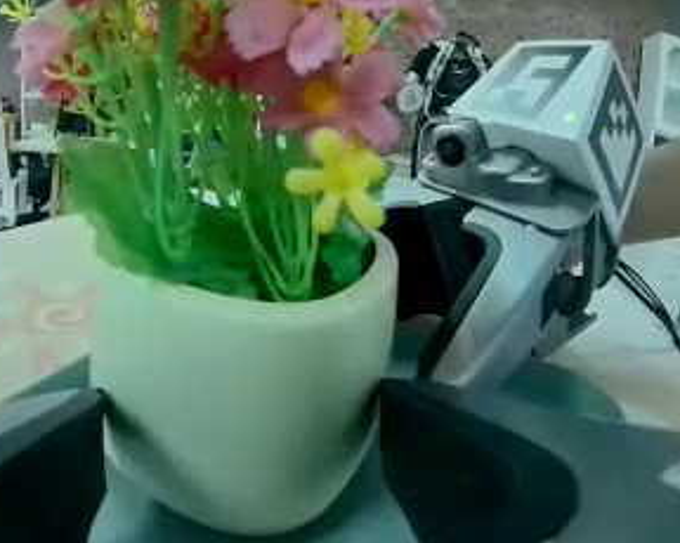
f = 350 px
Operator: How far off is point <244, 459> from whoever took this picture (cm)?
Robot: 7.5 cm
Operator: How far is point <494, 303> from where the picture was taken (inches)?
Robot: 5.4 in
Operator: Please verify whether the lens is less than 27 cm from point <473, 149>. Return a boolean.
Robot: true
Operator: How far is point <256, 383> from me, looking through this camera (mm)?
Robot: 69 mm
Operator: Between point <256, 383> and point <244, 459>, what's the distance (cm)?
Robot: 2.1 cm
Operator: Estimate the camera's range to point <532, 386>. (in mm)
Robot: 194 mm
